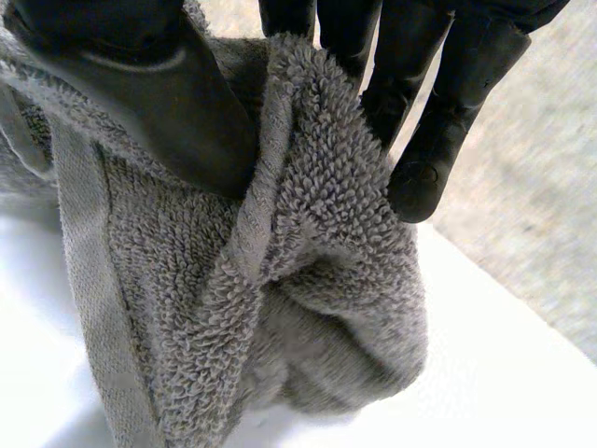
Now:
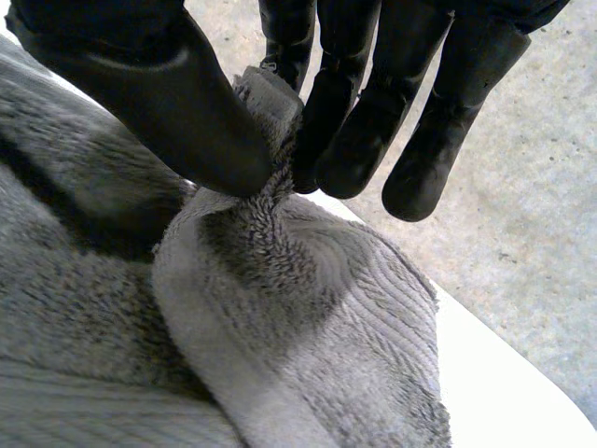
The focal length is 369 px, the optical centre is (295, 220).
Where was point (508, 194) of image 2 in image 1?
[534, 166]
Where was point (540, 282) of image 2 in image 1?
[567, 255]
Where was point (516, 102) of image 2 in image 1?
[544, 71]
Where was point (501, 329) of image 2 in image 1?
[527, 299]
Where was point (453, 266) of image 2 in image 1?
[477, 238]
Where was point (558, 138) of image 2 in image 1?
[587, 107]
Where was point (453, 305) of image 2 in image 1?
[476, 273]
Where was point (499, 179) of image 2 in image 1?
[524, 151]
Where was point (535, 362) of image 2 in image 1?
[562, 335]
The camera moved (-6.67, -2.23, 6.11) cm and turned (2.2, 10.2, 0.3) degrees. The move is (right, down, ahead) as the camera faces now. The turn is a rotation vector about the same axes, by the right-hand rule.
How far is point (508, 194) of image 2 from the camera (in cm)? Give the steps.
Match in image 1: (534, 166)
Lens distortion: small
Without the rotation = (534, 166) rotated by (-2.2, -10.2, -0.3) degrees = (449, 184)
Disparity in x = 449 - 508 = -59 px
Pixels from centre = 449 - 295 = 154 px
Depth = (focal length * move right - pixels from centre * move ahead) / disparity = (369 * (-6.67) - 154 * 6.11) / (-59) = (-2461.23 - 940.94) / (-59) = -3402.17 / (-59) = 57.7 cm
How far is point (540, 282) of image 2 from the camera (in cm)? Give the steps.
Match in image 1: (567, 255)
Lens distortion: small
Without the rotation = (567, 255) rotated by (-2.2, -10.2, -0.3) degrees = (478, 264)
Disparity in x = 478 - 540 = -62 px
Pixels from centre = 478 - 295 = 183 px
Depth = (focal length * move right - pixels from centre * move ahead) / disparity = (369 * (-6.67) - 183 * 6.11) / (-62) = (-2461.23 - 1118.13) / (-62) = -3579.36 / (-62) = 57.7 cm
